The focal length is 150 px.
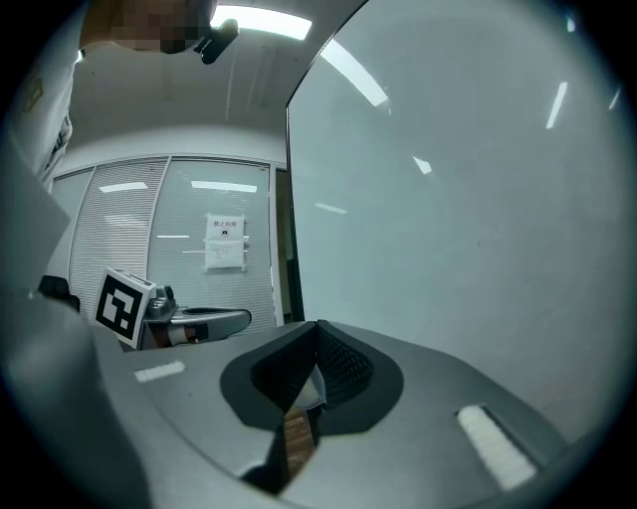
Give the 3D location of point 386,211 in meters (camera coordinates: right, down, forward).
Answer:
(0.069, -0.041, 0.143)

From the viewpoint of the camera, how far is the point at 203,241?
1.040m

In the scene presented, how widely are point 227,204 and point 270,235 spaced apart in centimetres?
48.2

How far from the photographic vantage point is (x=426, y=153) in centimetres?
10.2

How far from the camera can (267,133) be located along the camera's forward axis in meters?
1.531

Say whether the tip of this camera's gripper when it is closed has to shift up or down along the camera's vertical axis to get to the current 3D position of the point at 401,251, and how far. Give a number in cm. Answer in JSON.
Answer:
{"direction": "up", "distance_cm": 5.3}

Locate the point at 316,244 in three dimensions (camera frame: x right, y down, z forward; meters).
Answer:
(-0.005, -0.012, 0.253)

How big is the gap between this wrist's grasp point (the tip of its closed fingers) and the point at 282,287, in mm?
1243

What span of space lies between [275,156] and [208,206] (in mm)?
923

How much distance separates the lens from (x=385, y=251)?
0.145 metres

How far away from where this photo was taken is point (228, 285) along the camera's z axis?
3.521 feet

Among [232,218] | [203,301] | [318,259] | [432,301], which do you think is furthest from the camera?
[232,218]

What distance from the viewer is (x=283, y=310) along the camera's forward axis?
125.0 cm

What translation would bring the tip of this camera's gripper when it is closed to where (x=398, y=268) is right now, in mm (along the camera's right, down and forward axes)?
(83, -36, 27)

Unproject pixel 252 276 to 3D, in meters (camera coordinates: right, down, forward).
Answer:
(-0.552, 0.213, 1.178)

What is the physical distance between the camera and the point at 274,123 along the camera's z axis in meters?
1.614

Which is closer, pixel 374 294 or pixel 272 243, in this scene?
pixel 374 294

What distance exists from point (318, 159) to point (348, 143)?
7.5 cm

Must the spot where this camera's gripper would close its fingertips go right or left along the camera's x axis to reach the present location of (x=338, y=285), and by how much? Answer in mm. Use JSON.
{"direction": "right", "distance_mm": 35}

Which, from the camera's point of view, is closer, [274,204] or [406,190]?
[406,190]

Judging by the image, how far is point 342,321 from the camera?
0.198 metres

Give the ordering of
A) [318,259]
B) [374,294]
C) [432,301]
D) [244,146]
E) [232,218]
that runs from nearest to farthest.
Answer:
[432,301] < [374,294] < [318,259] < [232,218] < [244,146]

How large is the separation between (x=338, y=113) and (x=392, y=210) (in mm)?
198

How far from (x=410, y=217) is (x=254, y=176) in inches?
63.87

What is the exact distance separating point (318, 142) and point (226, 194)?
51.84 inches

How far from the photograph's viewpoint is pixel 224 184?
1.208 metres

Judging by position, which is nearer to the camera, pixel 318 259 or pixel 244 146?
pixel 318 259
